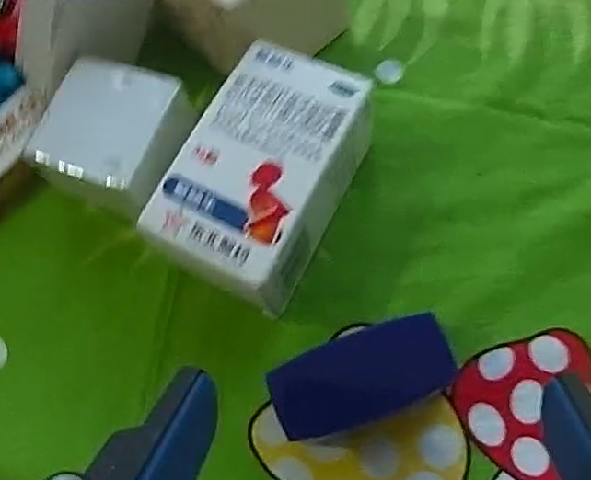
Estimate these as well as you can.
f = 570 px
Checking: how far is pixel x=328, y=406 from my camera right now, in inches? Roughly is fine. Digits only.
6
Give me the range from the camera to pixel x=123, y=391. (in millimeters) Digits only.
176
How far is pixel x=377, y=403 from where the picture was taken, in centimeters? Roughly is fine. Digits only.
14
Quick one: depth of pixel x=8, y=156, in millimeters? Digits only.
193
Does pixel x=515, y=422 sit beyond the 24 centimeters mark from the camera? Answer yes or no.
no
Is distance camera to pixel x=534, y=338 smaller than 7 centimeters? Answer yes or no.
no
